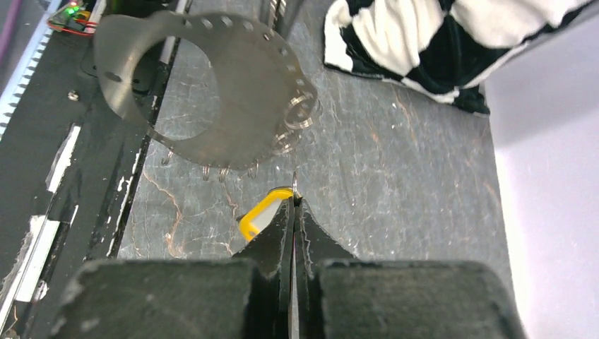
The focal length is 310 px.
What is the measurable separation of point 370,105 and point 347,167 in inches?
5.41

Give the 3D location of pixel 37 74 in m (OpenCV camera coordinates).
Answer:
(-0.262, -0.097, 0.305)

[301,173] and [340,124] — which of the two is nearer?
[301,173]

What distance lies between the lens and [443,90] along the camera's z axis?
0.581 m

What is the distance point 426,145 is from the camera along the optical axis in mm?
588

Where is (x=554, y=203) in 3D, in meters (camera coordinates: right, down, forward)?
(0.514, 0.067, 0.607)

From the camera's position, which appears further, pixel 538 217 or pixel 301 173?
pixel 538 217

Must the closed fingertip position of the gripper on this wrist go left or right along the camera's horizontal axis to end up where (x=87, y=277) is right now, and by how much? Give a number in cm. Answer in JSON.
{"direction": "left", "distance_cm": 2.1}

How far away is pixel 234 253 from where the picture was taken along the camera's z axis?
0.358 meters

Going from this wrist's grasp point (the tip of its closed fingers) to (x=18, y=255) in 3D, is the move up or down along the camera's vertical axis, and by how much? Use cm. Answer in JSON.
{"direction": "down", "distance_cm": 5.7}

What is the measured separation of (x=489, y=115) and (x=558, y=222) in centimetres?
29.7

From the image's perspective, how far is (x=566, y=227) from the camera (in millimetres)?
581

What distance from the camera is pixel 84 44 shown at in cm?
33.4

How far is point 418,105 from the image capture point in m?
0.611

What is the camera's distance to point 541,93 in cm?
67.6

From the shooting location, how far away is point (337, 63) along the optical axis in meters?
0.512

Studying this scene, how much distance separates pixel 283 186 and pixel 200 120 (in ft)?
0.450

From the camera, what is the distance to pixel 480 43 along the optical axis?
18.80 inches

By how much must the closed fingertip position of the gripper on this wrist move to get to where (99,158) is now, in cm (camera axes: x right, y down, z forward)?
(-20.5, -2.9, 16.6)

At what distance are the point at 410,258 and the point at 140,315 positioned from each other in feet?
1.695

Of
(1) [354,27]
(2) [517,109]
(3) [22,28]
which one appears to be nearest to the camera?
(3) [22,28]

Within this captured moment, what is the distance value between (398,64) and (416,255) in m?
0.324

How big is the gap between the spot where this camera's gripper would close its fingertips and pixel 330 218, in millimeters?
296

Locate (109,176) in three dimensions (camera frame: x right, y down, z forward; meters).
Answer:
(-0.196, 0.007, 0.316)

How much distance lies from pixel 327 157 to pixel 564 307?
1.734ft

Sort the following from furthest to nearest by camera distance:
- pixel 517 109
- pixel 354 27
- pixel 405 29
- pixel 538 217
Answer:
pixel 517 109
pixel 538 217
pixel 354 27
pixel 405 29
